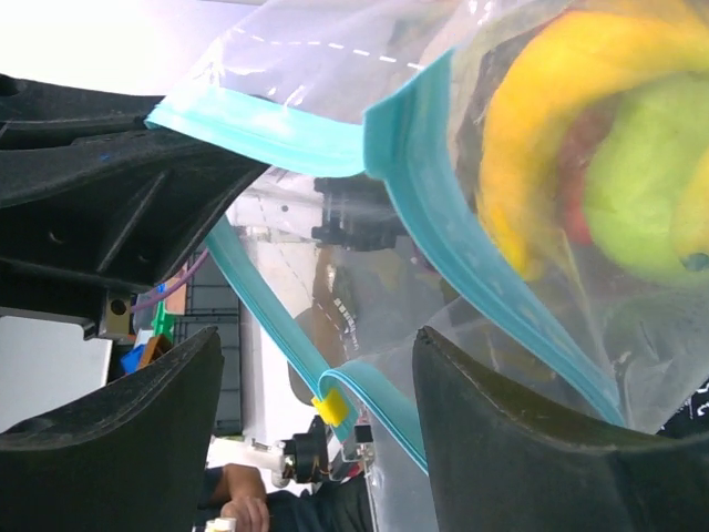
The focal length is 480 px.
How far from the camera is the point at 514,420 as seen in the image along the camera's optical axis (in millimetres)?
76

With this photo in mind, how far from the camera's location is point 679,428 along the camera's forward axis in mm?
268

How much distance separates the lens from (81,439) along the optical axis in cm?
6.0

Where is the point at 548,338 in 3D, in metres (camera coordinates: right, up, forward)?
(0.058, -0.022, 0.148)

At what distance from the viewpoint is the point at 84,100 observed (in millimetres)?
135

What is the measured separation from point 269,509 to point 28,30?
0.96m

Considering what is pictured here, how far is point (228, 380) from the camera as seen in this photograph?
222.2cm

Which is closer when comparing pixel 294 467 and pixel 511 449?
pixel 511 449

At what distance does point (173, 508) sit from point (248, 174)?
91 millimetres

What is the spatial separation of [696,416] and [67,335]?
2.78 metres

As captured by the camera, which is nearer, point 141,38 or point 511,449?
point 511,449

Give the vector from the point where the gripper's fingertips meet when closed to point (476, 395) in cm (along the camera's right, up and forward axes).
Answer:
(3.4, -0.3, -5.9)

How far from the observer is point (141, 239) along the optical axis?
159mm

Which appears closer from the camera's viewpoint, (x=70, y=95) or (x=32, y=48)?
(x=70, y=95)

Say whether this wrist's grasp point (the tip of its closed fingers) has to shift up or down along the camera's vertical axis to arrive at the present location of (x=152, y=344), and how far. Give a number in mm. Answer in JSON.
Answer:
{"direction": "down", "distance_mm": 359}

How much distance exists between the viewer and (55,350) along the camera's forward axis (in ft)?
7.83

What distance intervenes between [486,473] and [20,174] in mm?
134

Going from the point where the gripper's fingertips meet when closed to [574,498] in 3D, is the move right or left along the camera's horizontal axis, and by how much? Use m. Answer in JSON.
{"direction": "right", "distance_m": 0.037}

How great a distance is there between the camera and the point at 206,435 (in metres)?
0.12

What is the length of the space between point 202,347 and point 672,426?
0.27m

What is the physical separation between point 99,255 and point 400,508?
2.152ft

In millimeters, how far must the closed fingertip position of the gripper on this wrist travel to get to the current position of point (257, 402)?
2157

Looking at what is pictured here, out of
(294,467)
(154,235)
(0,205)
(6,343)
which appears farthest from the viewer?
(6,343)

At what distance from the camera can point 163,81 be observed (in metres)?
0.66

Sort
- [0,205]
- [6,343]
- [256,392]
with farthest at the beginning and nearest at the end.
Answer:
[6,343], [256,392], [0,205]

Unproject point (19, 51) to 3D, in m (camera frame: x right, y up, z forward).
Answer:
(-0.435, 0.279, 0.592)

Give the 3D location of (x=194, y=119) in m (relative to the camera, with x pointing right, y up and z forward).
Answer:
(-0.042, 0.039, 0.124)
